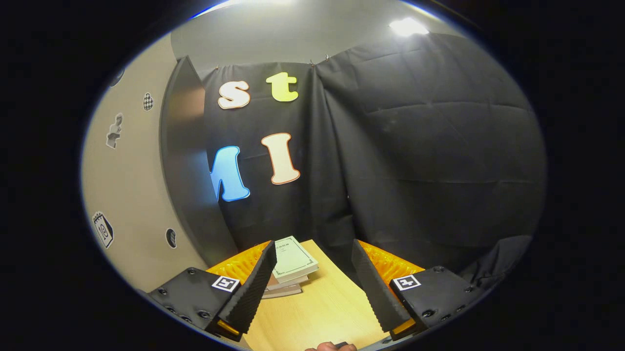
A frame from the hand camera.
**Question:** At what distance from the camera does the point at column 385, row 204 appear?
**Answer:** 63.4 centimetres

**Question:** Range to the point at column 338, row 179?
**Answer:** 83.3 centimetres

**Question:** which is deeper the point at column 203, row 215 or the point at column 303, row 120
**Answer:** the point at column 303, row 120

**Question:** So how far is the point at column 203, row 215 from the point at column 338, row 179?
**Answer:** 66.7 centimetres

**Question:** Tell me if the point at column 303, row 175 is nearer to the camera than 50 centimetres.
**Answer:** nope

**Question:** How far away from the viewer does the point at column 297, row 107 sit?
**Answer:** 86.6 centimetres

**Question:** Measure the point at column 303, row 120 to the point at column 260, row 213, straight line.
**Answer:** 66.4 centimetres

